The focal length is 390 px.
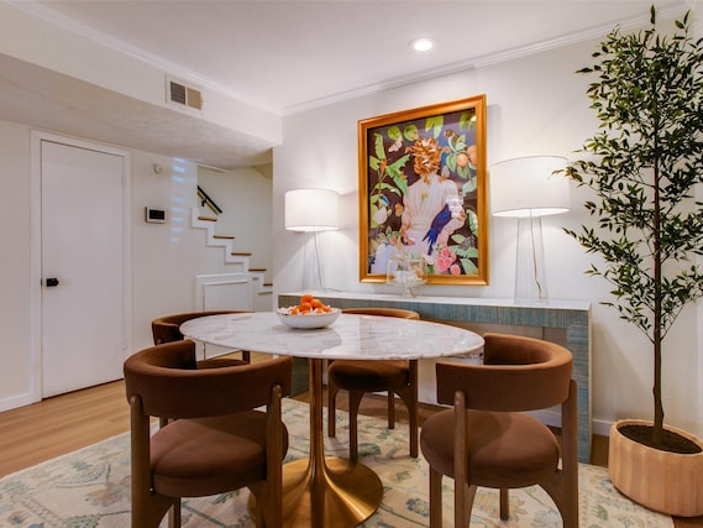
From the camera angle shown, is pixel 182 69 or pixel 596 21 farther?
pixel 182 69

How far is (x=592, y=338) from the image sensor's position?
2.44 m

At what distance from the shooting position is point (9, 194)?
3124 mm

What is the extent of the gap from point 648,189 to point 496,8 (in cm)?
139

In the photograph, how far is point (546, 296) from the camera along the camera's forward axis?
96.1 inches

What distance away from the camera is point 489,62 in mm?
2790

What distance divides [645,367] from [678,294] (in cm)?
85

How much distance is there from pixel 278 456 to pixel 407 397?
3.52 feet

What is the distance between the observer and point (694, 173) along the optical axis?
1.65 m

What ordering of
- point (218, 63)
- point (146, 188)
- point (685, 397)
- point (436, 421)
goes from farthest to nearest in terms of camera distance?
1. point (146, 188)
2. point (218, 63)
3. point (685, 397)
4. point (436, 421)

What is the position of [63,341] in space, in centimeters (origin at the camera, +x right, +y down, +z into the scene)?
(-246, 67, 345)

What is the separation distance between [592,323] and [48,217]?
4.22m

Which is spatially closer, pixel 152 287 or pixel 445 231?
pixel 445 231

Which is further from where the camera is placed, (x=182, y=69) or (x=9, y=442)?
(x=182, y=69)

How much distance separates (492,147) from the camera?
2774 millimetres

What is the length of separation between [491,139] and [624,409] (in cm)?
196

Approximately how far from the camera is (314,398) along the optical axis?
1.77 meters

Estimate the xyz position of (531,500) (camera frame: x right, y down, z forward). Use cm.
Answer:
(83, 108, 177)

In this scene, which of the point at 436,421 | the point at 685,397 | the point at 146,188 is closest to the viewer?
the point at 436,421

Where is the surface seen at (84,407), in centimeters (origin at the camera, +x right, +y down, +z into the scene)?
(-207, 111, 313)

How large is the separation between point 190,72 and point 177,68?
11 centimetres

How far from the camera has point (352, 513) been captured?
167 cm

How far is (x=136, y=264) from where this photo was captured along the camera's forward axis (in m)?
3.92
